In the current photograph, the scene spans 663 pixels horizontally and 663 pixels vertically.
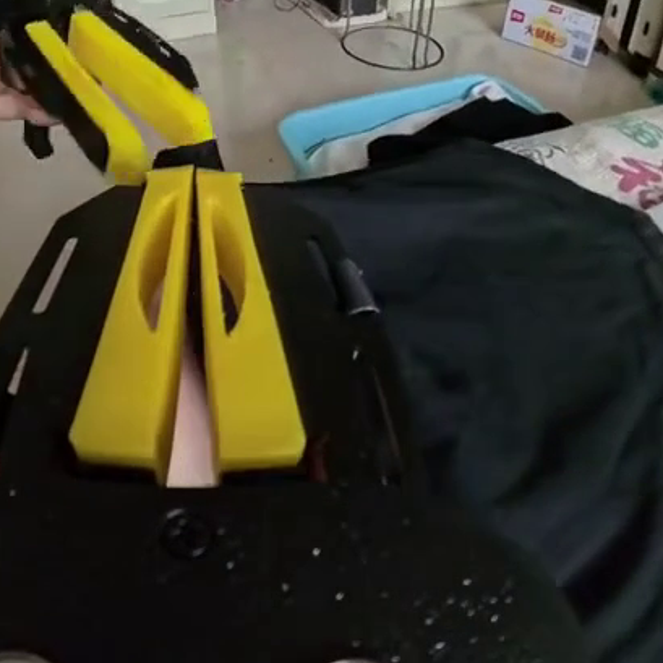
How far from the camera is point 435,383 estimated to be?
0.363 m

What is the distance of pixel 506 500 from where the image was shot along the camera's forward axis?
31.3 centimetres

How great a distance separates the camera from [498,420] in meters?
0.345

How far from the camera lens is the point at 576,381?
36.3 cm

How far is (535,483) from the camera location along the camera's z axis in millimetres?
318

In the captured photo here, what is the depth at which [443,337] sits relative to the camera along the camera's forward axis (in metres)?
0.387

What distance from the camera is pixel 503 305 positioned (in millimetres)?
408
